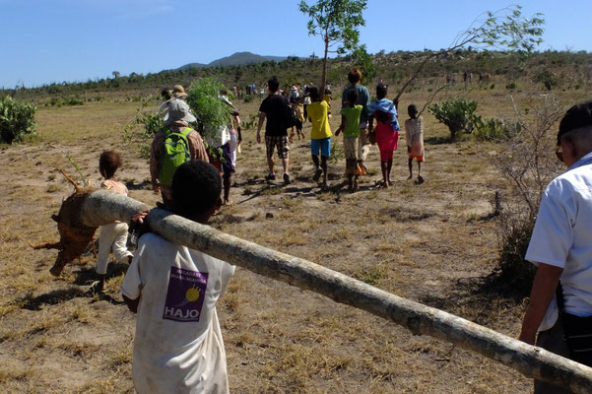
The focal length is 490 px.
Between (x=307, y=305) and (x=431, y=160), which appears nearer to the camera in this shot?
(x=307, y=305)

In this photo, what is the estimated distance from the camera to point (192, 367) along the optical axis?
2.26 meters

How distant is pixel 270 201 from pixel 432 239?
10.1 feet

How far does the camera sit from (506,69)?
48250 mm

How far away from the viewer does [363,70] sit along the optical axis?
37.9 feet

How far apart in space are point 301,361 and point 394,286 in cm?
165

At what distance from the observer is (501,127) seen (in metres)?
12.7

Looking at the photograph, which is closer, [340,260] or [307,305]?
[307,305]

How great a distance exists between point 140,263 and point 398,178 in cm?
813

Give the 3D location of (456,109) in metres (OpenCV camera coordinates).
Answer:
(4.50, -2.45, 13.77)

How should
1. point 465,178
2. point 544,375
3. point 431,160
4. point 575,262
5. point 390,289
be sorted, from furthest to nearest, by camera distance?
point 431,160
point 465,178
point 390,289
point 575,262
point 544,375

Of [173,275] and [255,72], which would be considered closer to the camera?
[173,275]

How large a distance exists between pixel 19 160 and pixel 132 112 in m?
17.1

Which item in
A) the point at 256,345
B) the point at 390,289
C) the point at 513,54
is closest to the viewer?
the point at 256,345

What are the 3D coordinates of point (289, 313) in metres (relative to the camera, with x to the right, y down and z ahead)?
(-0.07, 1.12, 4.71)

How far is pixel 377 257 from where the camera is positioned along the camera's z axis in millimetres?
5938

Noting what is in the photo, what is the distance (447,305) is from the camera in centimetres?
467

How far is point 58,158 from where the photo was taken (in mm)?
13461

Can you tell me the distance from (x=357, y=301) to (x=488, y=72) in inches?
1987

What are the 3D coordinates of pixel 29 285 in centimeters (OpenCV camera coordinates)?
(-293, 97, 539)

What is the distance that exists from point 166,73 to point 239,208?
74.4 metres

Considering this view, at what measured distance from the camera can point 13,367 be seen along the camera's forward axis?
3.94 metres

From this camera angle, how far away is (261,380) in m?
3.71
